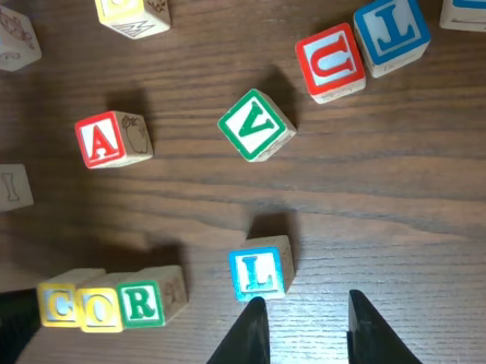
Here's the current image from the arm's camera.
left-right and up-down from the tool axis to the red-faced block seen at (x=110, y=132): left 11.3 centimetres, up 1.7 centimetres
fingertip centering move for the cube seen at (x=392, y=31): right 4.6 centimetres, up 7.2 centimetres
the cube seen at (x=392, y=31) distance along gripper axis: 12.2 centimetres
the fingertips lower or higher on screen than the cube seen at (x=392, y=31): lower
